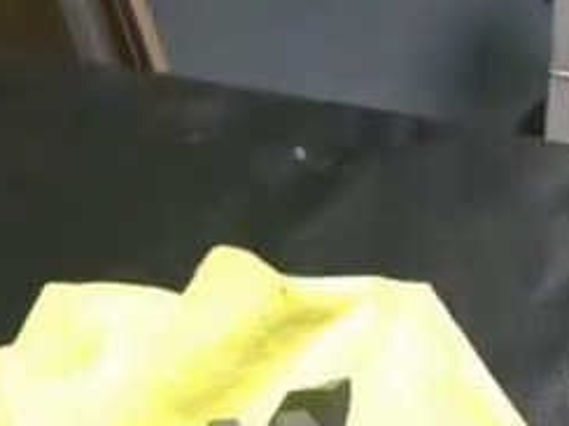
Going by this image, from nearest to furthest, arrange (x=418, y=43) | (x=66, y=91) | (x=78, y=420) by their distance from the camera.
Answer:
(x=78, y=420)
(x=66, y=91)
(x=418, y=43)

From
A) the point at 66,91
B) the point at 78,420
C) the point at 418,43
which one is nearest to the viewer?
the point at 78,420

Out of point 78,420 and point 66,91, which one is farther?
point 66,91

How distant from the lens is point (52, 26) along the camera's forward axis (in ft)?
3.758

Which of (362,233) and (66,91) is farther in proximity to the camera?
(66,91)

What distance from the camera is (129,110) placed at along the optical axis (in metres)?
0.368

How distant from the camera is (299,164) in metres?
0.317

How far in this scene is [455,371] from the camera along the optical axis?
0.748 ft

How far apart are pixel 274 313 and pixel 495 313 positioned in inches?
2.80

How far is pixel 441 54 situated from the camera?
6.260ft

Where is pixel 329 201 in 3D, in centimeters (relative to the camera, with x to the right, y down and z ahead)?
(1.8, -0.4, 29.7)

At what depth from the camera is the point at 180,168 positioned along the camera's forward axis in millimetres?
329

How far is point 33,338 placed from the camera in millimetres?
263

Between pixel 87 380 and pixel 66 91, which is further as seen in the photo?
pixel 66 91

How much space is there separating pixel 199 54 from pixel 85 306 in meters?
1.858

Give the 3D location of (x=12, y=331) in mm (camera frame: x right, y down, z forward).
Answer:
(-87, 39, 274)

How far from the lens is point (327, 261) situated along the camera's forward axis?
27.1 cm

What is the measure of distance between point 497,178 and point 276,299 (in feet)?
0.329

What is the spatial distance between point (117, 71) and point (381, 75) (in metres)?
1.524

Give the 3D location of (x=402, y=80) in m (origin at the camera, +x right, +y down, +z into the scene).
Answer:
(0.286, -0.320, 1.834)

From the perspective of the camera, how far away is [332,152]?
0.320 m

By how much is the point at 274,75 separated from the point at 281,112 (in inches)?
63.50
